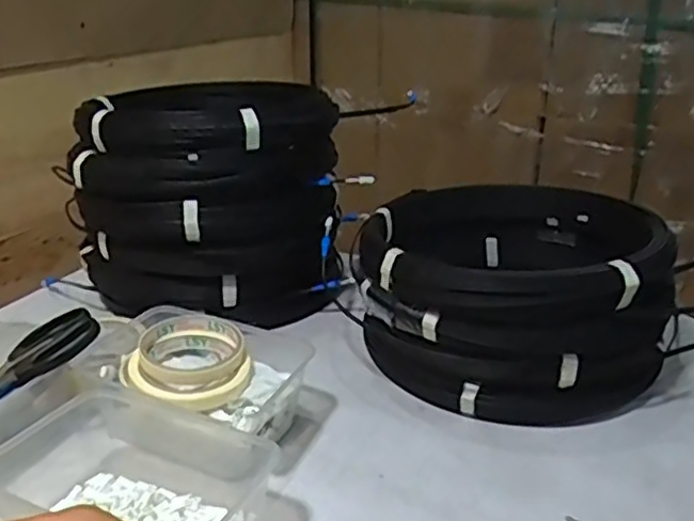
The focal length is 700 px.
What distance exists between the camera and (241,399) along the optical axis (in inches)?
21.89

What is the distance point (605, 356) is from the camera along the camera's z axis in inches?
22.46

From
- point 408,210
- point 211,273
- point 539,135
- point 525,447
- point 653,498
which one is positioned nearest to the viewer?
point 653,498

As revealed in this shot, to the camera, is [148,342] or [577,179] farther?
[577,179]

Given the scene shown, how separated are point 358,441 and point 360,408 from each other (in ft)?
0.13

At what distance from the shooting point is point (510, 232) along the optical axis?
0.80m

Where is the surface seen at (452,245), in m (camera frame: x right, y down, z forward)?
(0.122, -0.018, 0.819)

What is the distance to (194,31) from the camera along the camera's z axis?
58.84 inches

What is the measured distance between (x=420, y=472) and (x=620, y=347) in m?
0.19

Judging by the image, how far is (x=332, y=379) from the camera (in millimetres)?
665

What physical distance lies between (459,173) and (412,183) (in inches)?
4.06

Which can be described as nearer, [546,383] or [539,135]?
[546,383]

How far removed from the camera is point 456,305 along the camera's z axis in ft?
1.86

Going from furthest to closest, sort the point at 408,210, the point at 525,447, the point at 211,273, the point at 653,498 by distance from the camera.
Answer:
the point at 408,210
the point at 211,273
the point at 525,447
the point at 653,498

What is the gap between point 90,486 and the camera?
519 millimetres

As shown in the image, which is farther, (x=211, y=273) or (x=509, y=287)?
(x=211, y=273)

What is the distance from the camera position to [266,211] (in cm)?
69.9

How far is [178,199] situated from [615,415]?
0.43 m

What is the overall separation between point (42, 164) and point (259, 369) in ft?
1.82

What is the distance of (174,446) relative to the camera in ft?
1.81

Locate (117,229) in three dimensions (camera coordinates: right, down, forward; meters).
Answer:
(-0.226, -0.031, 0.695)

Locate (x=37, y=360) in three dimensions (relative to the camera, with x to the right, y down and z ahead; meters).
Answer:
(-0.239, 0.077, 0.545)

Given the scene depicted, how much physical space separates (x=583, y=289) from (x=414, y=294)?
5.27 inches
